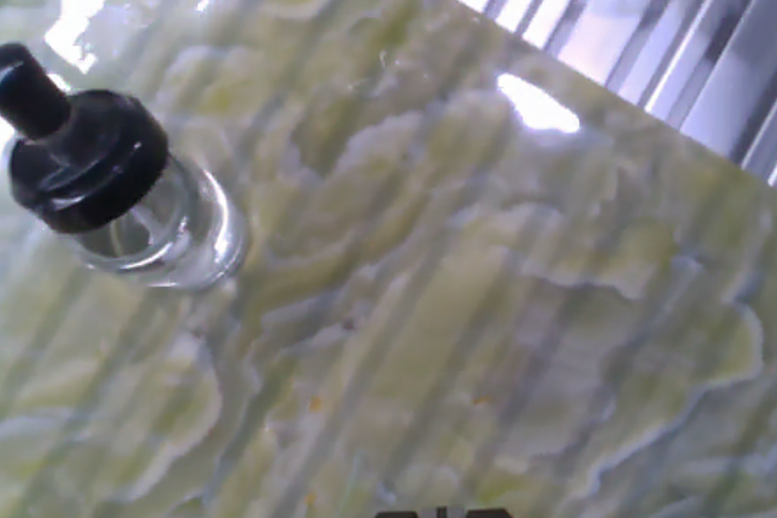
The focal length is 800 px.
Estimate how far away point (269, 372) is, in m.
0.435
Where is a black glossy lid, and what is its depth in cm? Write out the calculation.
Position in the image: (89, 158)
Edges: (12, 194), (89, 90)
Span in the image = √((89 - 12)² + (194 - 90)²) = 129 px
Actual span ≈ 5.2 cm
Distance from the camera = focal length × actual span / span in the image = 800 × 5.2 / 129 = 32.2 cm
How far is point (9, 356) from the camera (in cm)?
43.2
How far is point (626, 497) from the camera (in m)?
0.437
